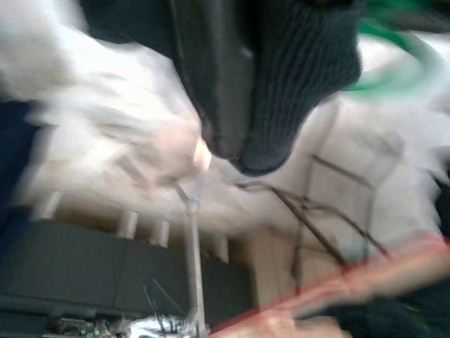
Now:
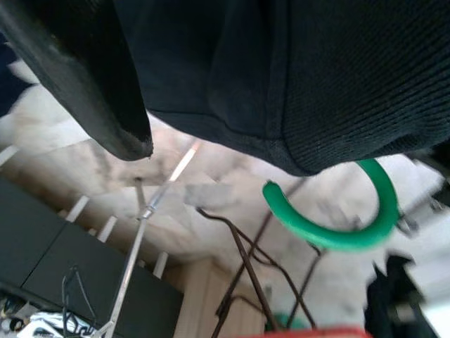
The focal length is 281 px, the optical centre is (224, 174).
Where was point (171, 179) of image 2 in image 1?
[204, 169]
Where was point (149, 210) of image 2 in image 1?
[195, 204]
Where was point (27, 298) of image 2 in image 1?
[121, 314]
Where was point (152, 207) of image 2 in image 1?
[197, 200]
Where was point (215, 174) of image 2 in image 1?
hidden
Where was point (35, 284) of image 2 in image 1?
[123, 301]
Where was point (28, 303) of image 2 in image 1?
[124, 318]
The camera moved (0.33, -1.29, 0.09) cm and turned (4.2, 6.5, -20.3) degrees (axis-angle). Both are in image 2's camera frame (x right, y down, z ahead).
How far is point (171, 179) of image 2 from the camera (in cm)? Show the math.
Match in image 1: (204, 169)
Lens distortion: small
Corrected for the turn = (204, 169) rotated by (-4.2, -6.5, 20.3) degrees = (172, 177)
Parallax in y = 177 - 179 = -2 px, too small to triangulate
Depth by eye ≈ 101.5 cm
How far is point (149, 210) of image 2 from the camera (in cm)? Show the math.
Match in image 1: (195, 204)
Lens distortion: small
Corrected for the turn = (195, 204) rotated by (-4.2, -6.5, 20.3) degrees = (150, 207)
Parallax in y = 207 - 210 = -3 px, too small to triangulate
Depth by eye ≈ 99.8 cm
